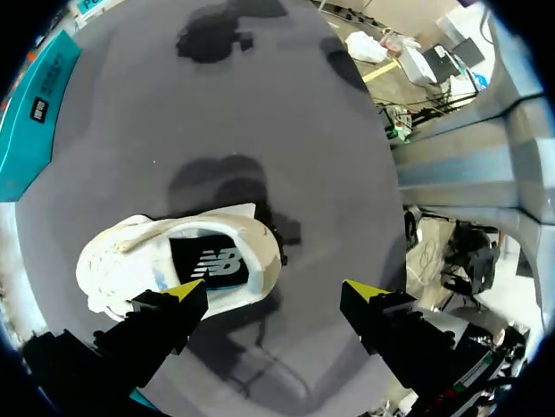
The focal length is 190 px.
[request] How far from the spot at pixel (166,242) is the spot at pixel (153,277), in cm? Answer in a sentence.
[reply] The spot at pixel (153,277) and the spot at pixel (166,242) sit about 3 centimetres from each other.
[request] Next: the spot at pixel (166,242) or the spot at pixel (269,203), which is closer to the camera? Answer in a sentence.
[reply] Looking at the spot at pixel (166,242) and the spot at pixel (269,203), the camera sits closer to the spot at pixel (166,242).
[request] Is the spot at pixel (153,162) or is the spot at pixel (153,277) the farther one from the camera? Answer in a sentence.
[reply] Between the spot at pixel (153,162) and the spot at pixel (153,277), the more distant from the lens is the spot at pixel (153,162).
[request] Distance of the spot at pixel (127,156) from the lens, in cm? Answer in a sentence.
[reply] The camera sees the spot at pixel (127,156) at a depth of 20 centimetres.
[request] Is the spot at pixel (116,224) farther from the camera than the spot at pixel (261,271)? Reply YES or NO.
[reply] YES
